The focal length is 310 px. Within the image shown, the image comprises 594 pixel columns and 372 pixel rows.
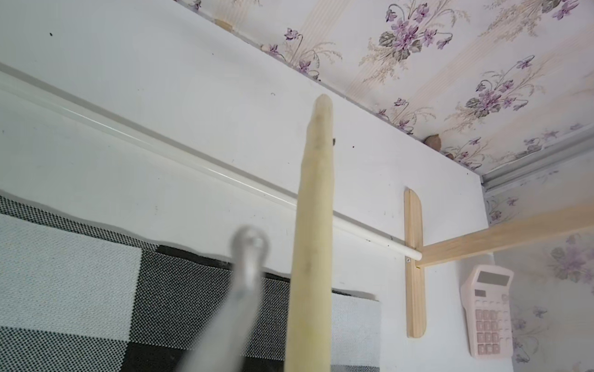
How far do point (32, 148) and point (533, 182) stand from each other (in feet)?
2.82

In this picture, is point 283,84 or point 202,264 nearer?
point 202,264

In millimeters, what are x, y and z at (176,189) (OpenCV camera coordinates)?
(-126, 5, 333)

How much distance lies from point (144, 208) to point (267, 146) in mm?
170

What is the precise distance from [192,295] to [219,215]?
8.7cm

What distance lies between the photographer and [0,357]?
216mm

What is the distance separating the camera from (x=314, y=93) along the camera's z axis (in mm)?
502

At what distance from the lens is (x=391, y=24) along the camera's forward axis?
472 millimetres

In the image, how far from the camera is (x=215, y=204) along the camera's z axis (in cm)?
34.9

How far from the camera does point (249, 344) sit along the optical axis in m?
0.30

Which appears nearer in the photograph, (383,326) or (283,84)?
(383,326)

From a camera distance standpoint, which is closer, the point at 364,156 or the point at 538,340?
the point at 364,156

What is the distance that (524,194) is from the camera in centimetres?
68.9

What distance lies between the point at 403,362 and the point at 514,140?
51.0cm

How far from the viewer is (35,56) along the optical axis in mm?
315

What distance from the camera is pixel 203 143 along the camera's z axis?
37.2cm

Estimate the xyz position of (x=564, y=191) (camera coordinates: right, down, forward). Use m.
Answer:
(0.553, 0.012, 0.623)

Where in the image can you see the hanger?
[414, 263]
